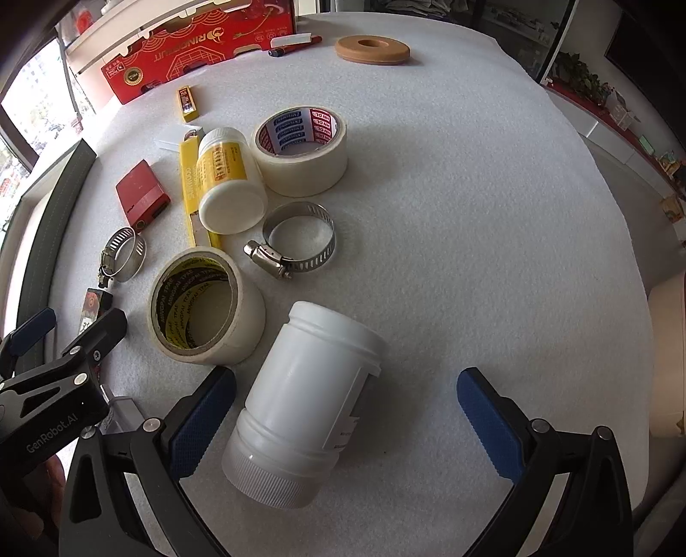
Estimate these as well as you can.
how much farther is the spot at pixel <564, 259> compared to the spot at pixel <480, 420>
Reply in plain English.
The range offset of the spot at pixel <564, 259> beyond the spot at pixel <480, 420> is 4.8 cm.
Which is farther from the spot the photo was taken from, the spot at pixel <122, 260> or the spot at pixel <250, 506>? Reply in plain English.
In this photo, of the spot at pixel <122, 260> and the spot at pixel <250, 506>, the more distant one is the spot at pixel <122, 260>.
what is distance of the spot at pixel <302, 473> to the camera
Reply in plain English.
Along the camera's viewing axis, the spot at pixel <302, 473> is 6.9 cm out.
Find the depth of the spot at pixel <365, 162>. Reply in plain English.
The range from the camera to the spot at pixel <365, 162> is 14.9 cm.
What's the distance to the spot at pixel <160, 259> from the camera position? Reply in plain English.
Along the camera's viewing axis, the spot at pixel <160, 259> is 12.9 cm out.
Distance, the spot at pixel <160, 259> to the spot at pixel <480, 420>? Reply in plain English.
The direct distance between the spot at pixel <160, 259> and the spot at pixel <480, 420> works out to 18.2 cm.
